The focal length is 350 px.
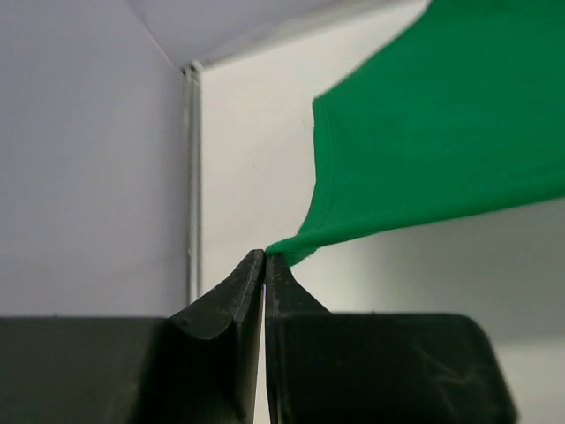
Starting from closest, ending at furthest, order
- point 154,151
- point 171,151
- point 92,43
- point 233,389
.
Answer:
point 233,389
point 92,43
point 154,151
point 171,151

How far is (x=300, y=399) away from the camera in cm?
3.1

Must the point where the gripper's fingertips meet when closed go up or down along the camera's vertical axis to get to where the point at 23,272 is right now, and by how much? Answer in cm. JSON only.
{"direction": "down", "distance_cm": 3.6}

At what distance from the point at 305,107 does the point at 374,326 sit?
0.584 meters

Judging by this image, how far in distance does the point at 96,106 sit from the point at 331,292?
411 mm

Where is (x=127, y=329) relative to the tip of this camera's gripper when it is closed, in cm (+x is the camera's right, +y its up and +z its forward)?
(-1.0, 0.6, -11.6)

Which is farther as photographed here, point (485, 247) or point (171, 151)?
point (171, 151)

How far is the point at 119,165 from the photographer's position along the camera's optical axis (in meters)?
0.492

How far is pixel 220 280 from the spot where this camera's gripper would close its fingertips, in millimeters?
403

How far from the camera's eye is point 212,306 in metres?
0.085

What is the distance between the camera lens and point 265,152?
22.89 inches

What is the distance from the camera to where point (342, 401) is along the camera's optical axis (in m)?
0.030

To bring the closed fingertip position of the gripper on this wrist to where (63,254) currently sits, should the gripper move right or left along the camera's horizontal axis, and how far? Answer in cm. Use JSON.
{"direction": "left", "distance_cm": 23.2}

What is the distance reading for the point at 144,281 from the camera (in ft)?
1.629

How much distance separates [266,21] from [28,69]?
1.418 ft

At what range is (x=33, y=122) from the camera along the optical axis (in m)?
0.371

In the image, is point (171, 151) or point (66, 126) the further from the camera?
point (171, 151)

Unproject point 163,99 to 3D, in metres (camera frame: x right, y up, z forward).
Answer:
(-0.217, 0.222, 0.644)

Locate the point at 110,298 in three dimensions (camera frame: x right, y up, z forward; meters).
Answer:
(-0.210, -0.101, 0.428)

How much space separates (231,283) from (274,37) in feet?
2.188

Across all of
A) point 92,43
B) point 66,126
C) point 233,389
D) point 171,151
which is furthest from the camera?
point 171,151

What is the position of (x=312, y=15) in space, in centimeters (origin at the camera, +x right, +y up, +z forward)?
(6.4, 38.1, 64.5)

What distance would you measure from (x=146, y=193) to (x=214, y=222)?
0.115 metres

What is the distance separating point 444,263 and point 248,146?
1.173ft

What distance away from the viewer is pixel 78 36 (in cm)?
46.0

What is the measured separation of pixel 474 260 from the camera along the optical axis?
43.0 centimetres

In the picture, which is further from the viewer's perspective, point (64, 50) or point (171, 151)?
point (171, 151)
